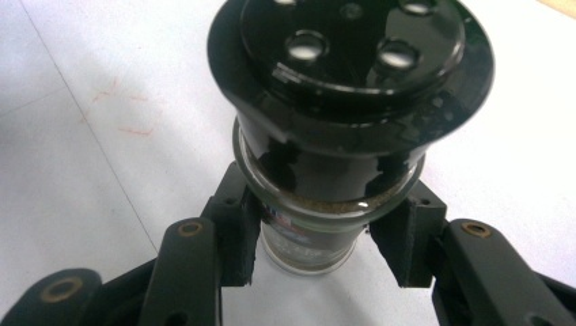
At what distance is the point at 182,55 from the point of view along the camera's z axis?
187 mm

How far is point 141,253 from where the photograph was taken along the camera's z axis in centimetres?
12.7

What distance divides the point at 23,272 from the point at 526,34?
1.023 feet

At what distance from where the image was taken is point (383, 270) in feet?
0.403

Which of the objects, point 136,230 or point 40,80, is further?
point 40,80

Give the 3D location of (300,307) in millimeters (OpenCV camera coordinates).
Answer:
(6, 57, 116)

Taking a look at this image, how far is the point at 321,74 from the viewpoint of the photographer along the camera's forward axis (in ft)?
0.120

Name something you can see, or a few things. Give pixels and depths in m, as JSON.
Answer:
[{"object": "shaker jar", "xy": [326, 204], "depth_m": 0.054}]

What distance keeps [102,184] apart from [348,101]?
146 millimetres

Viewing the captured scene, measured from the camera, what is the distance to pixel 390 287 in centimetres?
12.0

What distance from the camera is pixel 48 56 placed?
18.6 centimetres

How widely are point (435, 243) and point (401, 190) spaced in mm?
20

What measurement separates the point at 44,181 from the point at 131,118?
5.1 cm

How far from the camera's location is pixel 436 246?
6.8 centimetres

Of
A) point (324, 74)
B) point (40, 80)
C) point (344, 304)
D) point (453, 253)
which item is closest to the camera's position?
point (324, 74)

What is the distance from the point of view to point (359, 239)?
12.8cm

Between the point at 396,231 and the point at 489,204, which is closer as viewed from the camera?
the point at 396,231

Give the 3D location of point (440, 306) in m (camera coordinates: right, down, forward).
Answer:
(0.034, 0.032, 0.065)
